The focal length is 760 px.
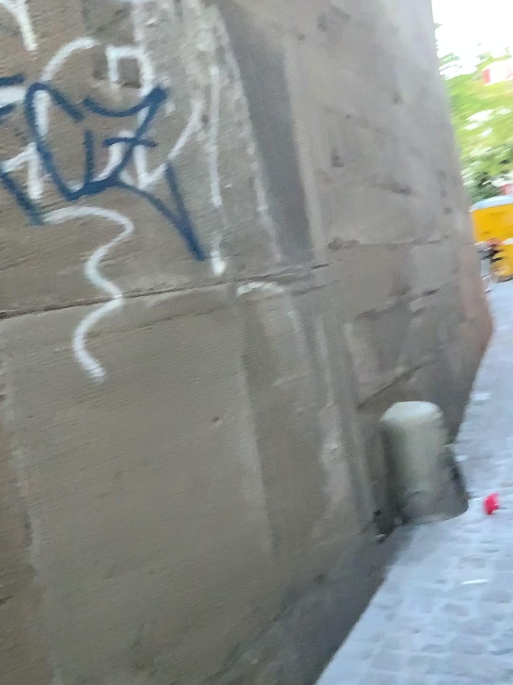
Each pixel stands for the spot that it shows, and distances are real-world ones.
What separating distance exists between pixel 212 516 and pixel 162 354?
43 cm

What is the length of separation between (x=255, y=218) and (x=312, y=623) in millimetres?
1205

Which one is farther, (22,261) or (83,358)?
(83,358)

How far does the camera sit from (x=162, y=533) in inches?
69.2

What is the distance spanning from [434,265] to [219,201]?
7.61 ft

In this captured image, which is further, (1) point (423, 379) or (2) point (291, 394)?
(1) point (423, 379)

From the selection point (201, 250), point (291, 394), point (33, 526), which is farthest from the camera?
point (291, 394)

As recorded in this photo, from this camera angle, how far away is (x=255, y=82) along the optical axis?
2.37 m

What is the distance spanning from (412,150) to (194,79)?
92.2 inches

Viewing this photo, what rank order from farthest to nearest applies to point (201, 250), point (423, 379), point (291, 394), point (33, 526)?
point (423, 379) > point (291, 394) > point (201, 250) > point (33, 526)

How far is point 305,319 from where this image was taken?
253 centimetres

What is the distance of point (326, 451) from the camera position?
258 centimetres

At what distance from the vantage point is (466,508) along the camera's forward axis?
10.8 ft

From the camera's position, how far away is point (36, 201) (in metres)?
1.46

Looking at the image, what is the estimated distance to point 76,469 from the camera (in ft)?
4.97

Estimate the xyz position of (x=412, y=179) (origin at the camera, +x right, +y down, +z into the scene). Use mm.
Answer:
(823, -858, 4006)

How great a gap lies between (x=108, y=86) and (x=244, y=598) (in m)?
1.33

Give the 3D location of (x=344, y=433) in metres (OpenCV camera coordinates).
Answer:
(0.30, 0.31, 2.64)

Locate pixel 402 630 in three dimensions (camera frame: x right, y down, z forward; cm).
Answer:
(44, 87, 240)

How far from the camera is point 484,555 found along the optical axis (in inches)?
111

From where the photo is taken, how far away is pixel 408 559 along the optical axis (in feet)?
9.43

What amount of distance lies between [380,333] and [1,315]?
240cm
